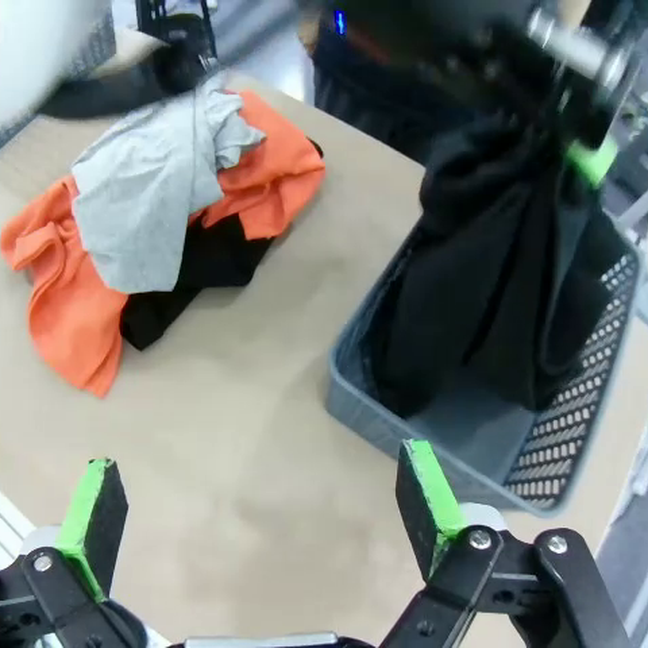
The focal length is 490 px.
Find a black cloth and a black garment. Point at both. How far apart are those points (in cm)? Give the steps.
Black cloth: pixel (488, 195), depth: about 24.2 cm
Black garment: pixel (220, 259), depth: about 48.5 cm
Gap across the image: about 17.2 cm
Depth gap = 48.5 - 24.2 = 24.3 cm
Total distance = sqrt(gap across the image^2 + depth gap^2) = sqrt(17.2^2 + 24.3^2) = 29.8 cm
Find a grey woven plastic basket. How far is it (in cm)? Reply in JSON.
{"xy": [505, 455], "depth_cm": 45.2}
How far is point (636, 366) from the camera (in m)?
0.50
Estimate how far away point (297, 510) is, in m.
0.43
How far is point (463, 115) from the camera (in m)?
0.68
